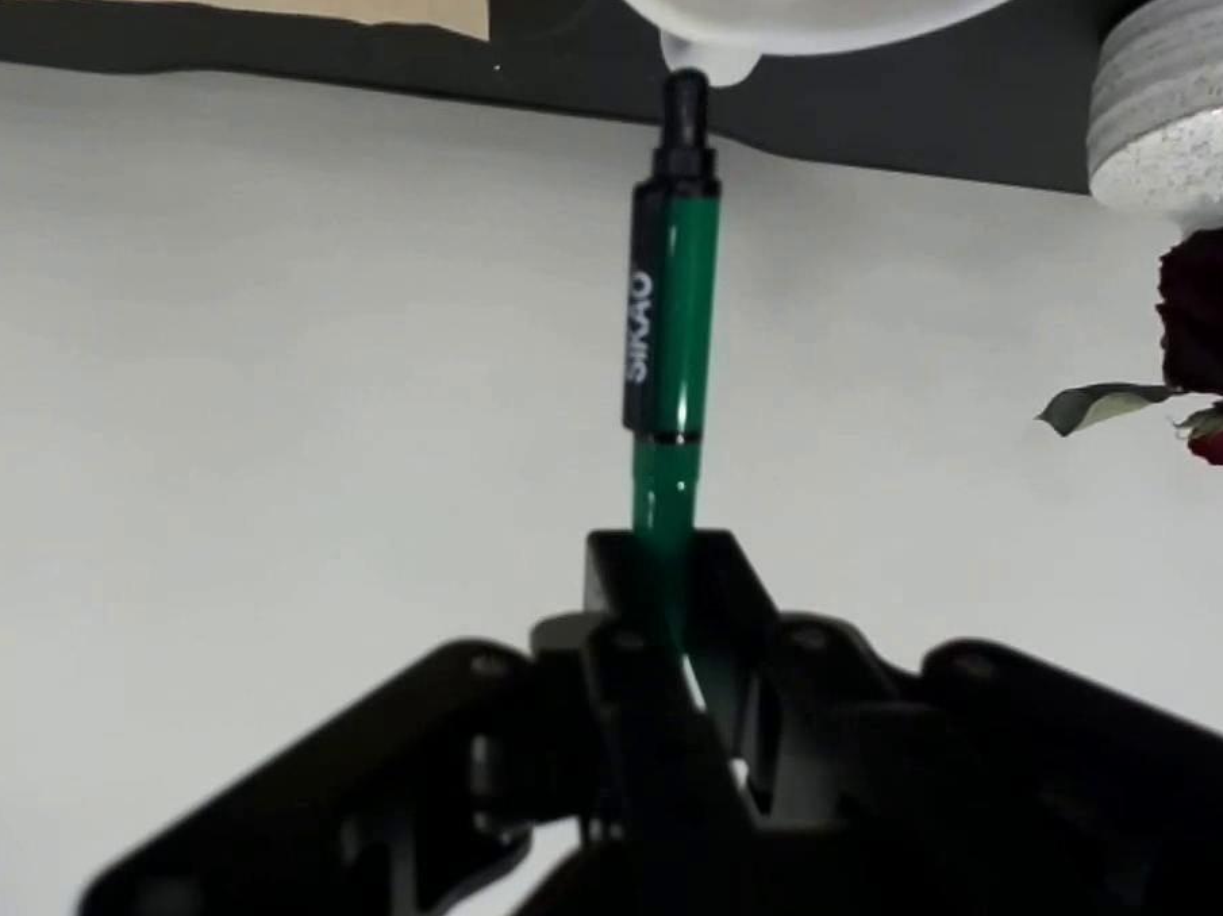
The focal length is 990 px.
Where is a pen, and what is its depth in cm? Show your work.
Pixel: (672, 315)
Edges: (624, 358), (708, 364)
Span in pixels = √((708 - 624)² + (364 - 358)²) = 84 px
Physical span ≈ 1.2 cm
Depth = focal length × physical span / span in pixels = 990 × 1.2 / 84 = 14.1 cm
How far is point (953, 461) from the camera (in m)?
0.53
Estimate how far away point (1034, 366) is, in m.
0.53
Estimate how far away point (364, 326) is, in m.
0.49
